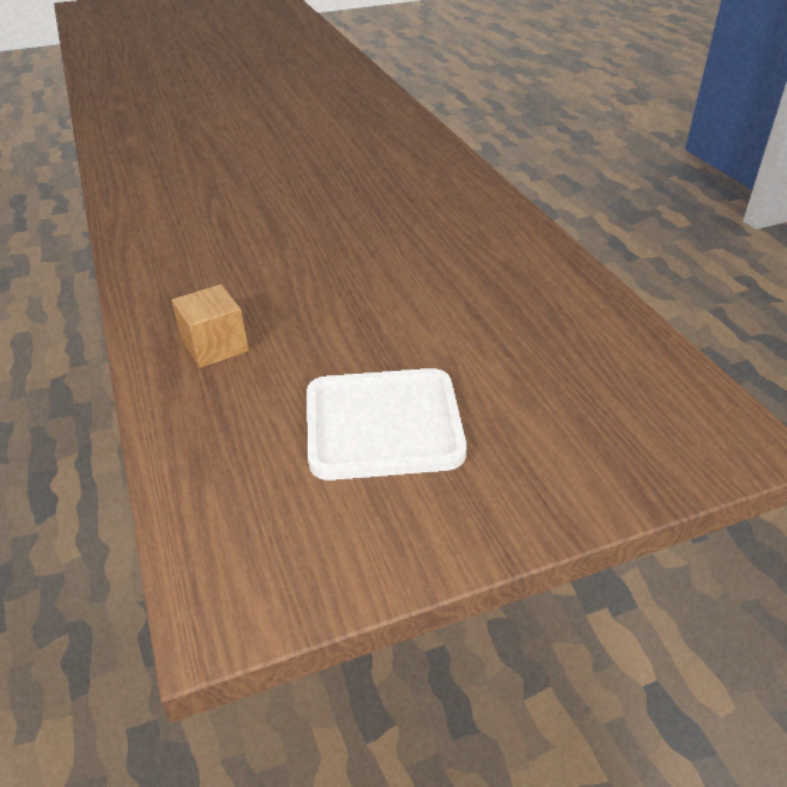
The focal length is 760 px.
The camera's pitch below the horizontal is 41 degrees.
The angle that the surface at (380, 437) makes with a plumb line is 90 degrees.
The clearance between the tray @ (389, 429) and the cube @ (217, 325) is 0.09m.
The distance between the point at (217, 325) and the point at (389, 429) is 0.18m.
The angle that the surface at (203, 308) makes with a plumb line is 90 degrees.
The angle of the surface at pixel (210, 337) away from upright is 0 degrees.
